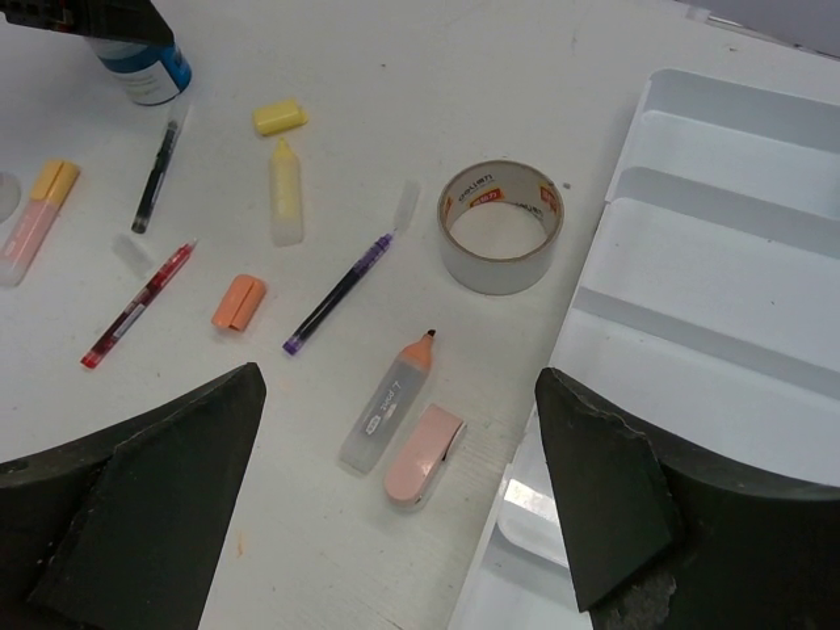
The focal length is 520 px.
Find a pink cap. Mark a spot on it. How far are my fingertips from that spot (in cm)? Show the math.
Where the fingertips would meet: at (398, 380), depth ≈ 14.9 cm
Pink cap: at (423, 454), depth ≈ 29.5 cm
Ahead = object depth - fingertip depth = 29.5 - 14.9 = 14.6 cm
Right of the fingertips ≈ 0.8 cm
Down from the fingertips ≈ 5.9 cm
Total distance = √(ahead² + right² + down²) = √(14.6² + 0.8² + 5.9²) = 15.8 cm
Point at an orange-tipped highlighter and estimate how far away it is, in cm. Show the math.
Pixel: (391, 400)
Edges: (350, 468), (433, 334)
Apparent span = √((433 - 350)² + (468 - 334)²) = 158 px
True span ≈ 10.3 cm
Distance from the camera = focal length × true span / apparent span = 520 × 10.3 / 158 = 33.9 cm
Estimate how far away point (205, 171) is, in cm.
43.8
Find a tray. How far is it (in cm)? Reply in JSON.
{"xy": [709, 263], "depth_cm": 35.9}
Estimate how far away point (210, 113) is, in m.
0.465
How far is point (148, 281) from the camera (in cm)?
40.0
